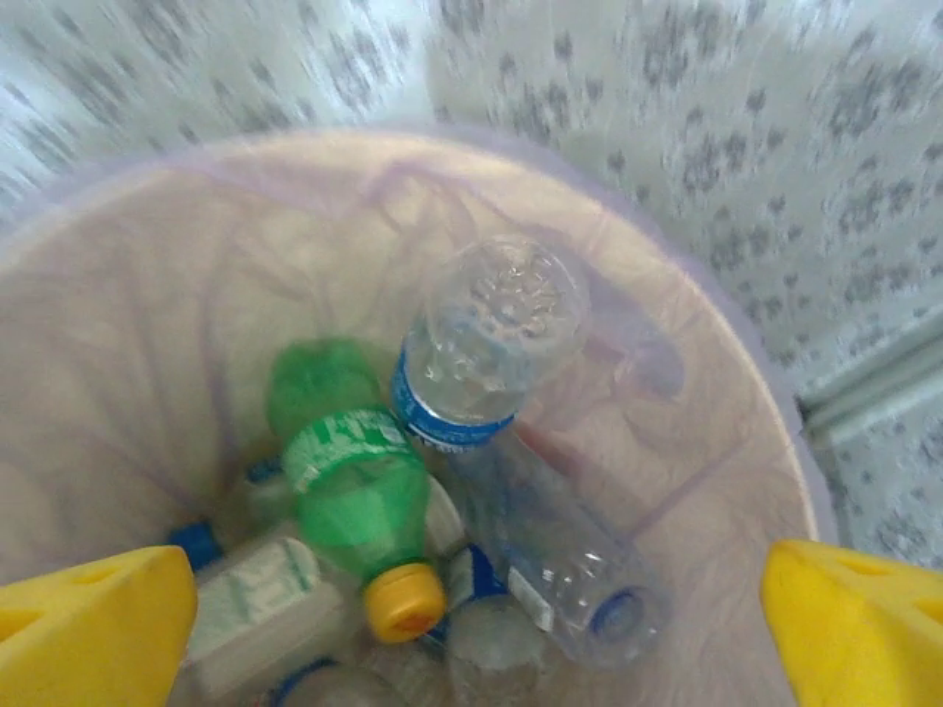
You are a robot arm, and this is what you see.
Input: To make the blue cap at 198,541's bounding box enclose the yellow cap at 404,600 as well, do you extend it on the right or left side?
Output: Right
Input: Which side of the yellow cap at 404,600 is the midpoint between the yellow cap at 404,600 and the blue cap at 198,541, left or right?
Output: Left
